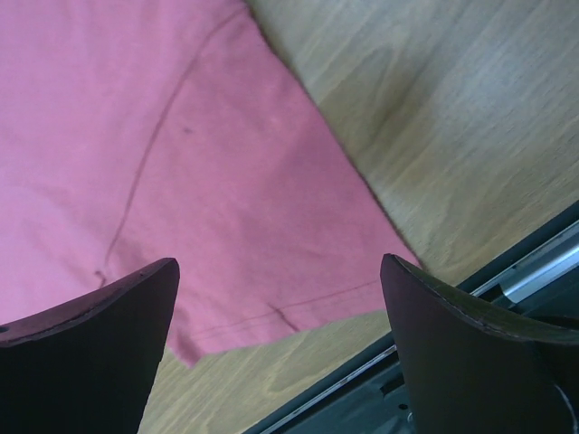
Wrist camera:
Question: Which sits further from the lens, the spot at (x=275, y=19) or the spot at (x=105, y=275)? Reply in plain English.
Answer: In terms of distance to the camera, between the spot at (x=105, y=275) and the spot at (x=275, y=19) the larger belongs to the spot at (x=105, y=275).

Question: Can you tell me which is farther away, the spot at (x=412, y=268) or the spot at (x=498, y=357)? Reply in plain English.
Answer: For the spot at (x=412, y=268) versus the spot at (x=498, y=357), the deeper object is the spot at (x=412, y=268).

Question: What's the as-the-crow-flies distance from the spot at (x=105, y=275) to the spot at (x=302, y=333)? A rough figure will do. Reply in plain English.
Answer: The 3D distance between the spot at (x=105, y=275) and the spot at (x=302, y=333) comes to 6 in.

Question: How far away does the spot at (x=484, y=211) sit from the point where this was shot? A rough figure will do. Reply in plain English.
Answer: Measured from the camera, the spot at (x=484, y=211) is 7 in away.

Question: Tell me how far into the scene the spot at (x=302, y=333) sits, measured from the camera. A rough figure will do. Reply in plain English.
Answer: In this image, the depth of the spot at (x=302, y=333) is roughly 10 in.

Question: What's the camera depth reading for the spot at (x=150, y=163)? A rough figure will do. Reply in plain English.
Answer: The camera sees the spot at (x=150, y=163) at a depth of 8 in.

